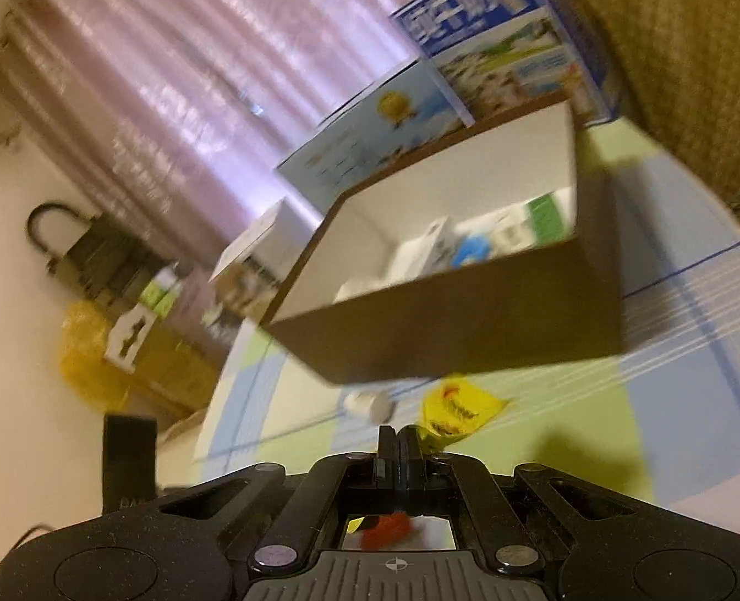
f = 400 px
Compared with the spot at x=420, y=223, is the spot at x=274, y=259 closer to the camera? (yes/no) No
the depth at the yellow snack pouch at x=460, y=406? 0.323 m
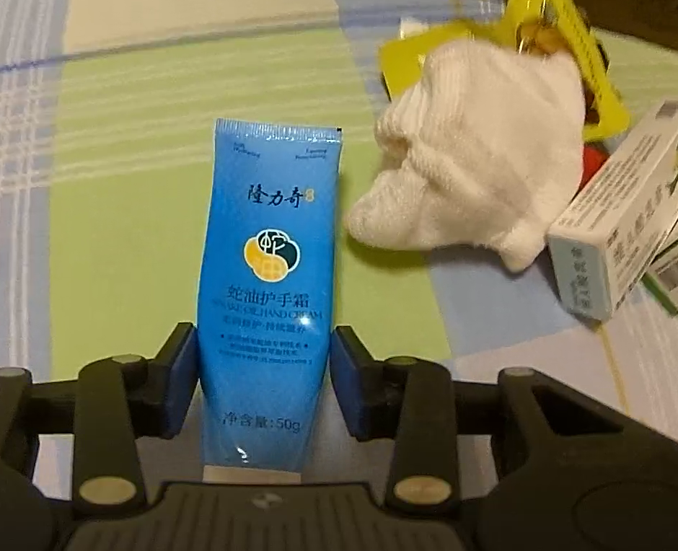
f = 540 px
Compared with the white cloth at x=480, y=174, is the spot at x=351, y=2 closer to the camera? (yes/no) No
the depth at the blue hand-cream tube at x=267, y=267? 0.157 m
